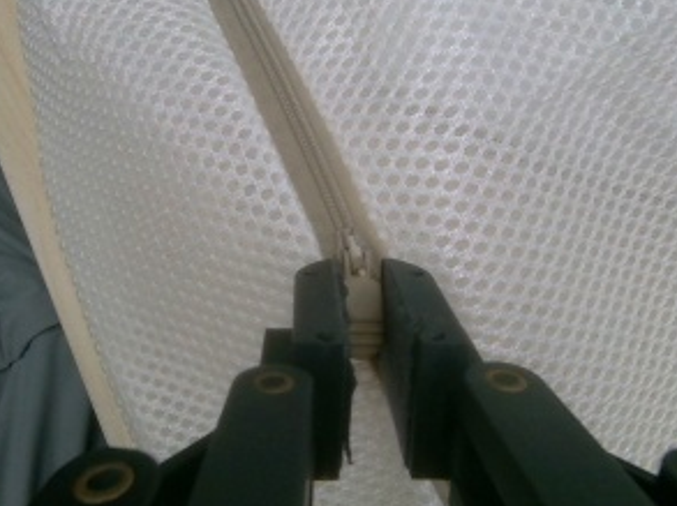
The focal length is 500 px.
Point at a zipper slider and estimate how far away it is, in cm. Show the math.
Location: (361, 269)
Edge pixels: (354, 236), (371, 358)
Apparent size = √((371 - 354)² + (358 - 236)²) = 123 px
Real size ≈ 2.6 cm
Distance from the camera = focal length · real size / apparent size = 500 · 2.6 / 123 = 10.6 cm
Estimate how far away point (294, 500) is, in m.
0.050
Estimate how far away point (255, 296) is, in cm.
10.8
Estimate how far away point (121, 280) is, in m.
0.135
